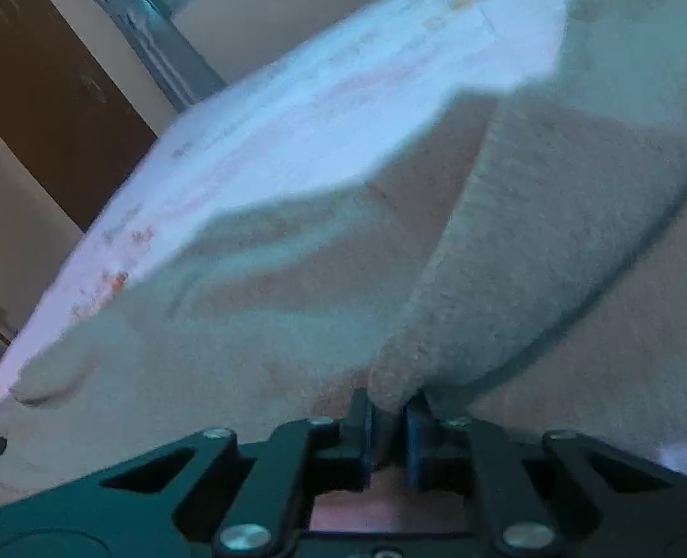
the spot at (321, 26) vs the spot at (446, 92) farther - the spot at (321, 26)
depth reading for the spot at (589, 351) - 0.121 meters
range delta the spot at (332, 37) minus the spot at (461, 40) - 0.550 meters
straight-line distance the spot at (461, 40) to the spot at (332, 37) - 0.643 meters
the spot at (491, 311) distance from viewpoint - 0.128 meters
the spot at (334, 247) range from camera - 0.218 meters
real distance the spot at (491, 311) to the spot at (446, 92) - 0.273 meters
